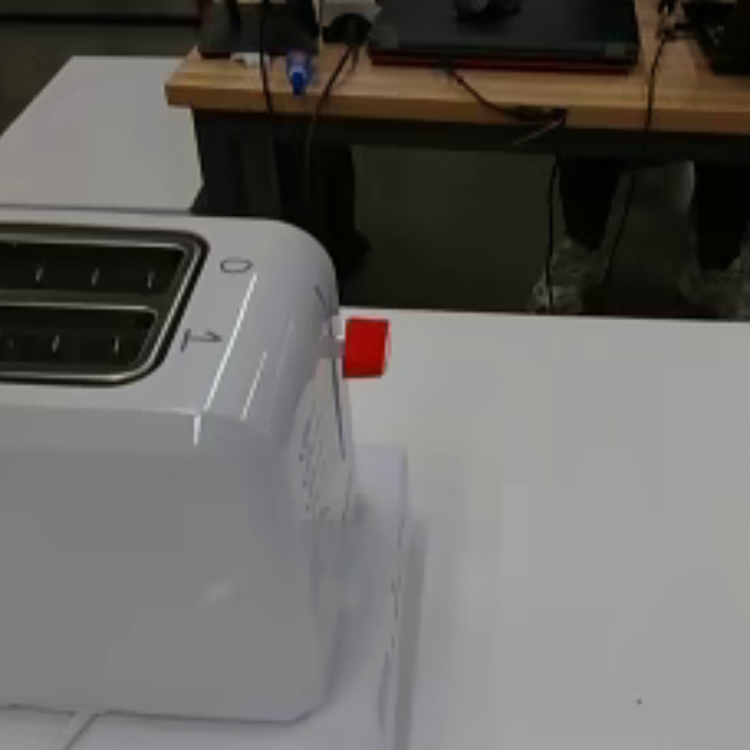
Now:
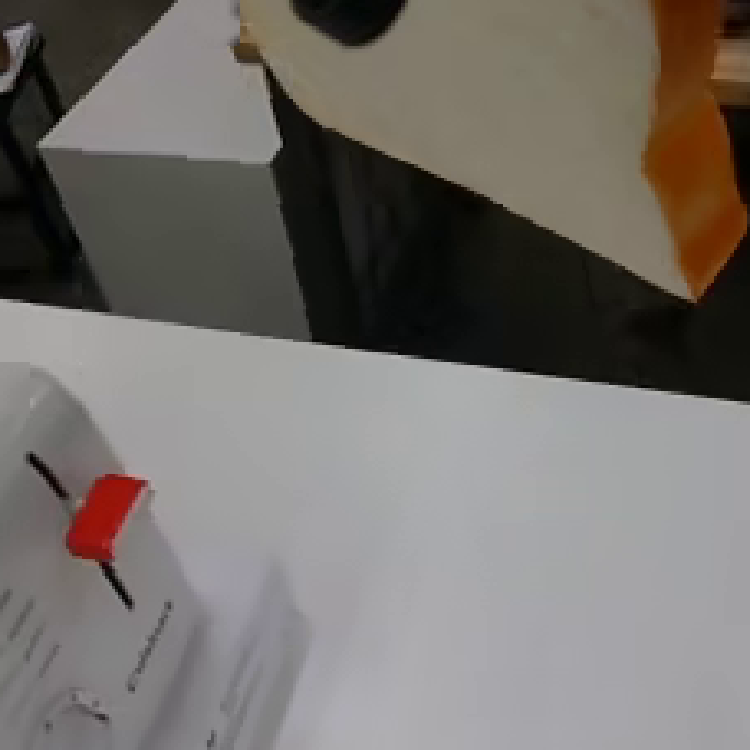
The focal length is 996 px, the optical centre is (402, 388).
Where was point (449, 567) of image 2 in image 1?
[536, 456]
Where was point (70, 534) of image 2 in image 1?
[339, 362]
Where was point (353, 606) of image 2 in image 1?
[465, 492]
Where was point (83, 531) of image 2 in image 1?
[352, 357]
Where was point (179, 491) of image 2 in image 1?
hidden
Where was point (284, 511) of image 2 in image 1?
[377, 430]
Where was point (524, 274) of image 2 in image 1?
hidden
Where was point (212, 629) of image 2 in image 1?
[373, 501]
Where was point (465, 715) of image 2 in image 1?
[590, 556]
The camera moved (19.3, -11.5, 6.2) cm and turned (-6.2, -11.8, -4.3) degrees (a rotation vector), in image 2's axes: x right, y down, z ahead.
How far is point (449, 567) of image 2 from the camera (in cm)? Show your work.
Same point in image 1: (536, 456)
Lens distortion: small
Without the rotation = (536, 456) rotated by (6.2, 11.8, 4.3) degrees = (752, 367)
Parallax in x = 752 - 449 = 303 px
Pixels from centre = 752 - 402 = 350 px
Depth = (focal length × move right - pixels from centre × move ahead) / parallax = (996 × 19.3 - 350 × 6.2) / 303 = (19222.8 - 2170) / 303 = 17052.8 / 303 = 56.3 cm
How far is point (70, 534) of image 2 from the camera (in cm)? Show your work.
Same point in image 1: (339, 362)
Lens distortion: small
Without the rotation = (339, 362) rotated by (6.2, 11.8, 4.3) degrees = (552, 256)
Parallax in x = 552 - 70 = 482 px
Pixels from centre = 552 - 402 = 150 px
Depth = (focal length × move right - pixels from centre × move ahead) / parallax = (996 × 19.3 - 150 × 6.2) / 482 = (19222.8 - 930) / 482 = 18292.8 / 482 = 38.0 cm
